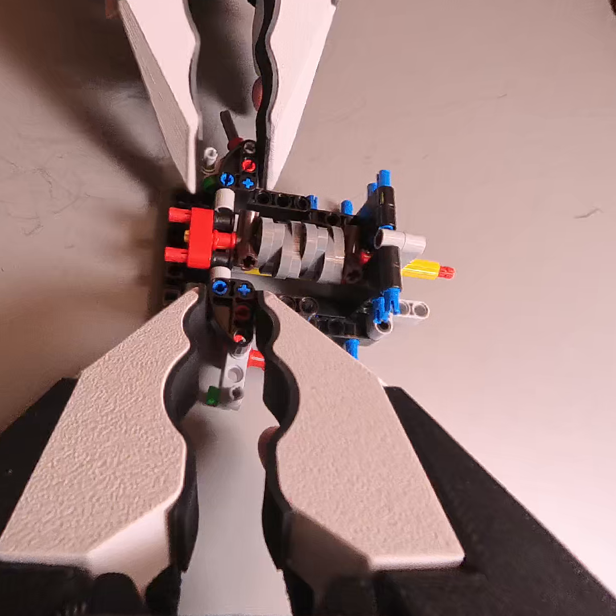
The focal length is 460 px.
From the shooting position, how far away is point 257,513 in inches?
6.21

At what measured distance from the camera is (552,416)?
0.210 m

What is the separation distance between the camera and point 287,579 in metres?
0.152

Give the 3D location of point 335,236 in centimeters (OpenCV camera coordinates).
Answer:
(0.7, -2.5, 17.1)

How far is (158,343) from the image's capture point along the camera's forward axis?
0.102 meters

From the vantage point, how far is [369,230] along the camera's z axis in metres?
0.175

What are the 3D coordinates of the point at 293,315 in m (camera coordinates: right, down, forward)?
(-0.005, 0.002, 0.119)

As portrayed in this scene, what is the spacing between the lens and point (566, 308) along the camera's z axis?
9.16 inches

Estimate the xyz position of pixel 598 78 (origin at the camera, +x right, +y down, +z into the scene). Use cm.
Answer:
(15.7, -12.7, 29.9)

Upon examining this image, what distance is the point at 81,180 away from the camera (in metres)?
0.182

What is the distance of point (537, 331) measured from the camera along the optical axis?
22.3cm

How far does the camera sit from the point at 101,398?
0.084m
